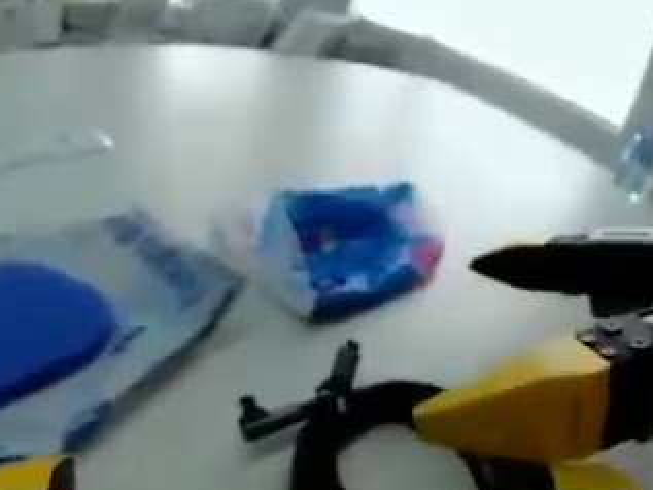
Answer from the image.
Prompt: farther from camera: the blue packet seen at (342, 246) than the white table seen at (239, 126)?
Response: No.

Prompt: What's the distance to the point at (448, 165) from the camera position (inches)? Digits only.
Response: 22.4

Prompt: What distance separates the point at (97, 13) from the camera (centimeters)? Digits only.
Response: 240.7

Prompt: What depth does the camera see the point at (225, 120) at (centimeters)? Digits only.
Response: 47.9

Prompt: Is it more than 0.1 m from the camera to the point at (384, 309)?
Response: Yes.

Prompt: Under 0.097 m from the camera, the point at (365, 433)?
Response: No.

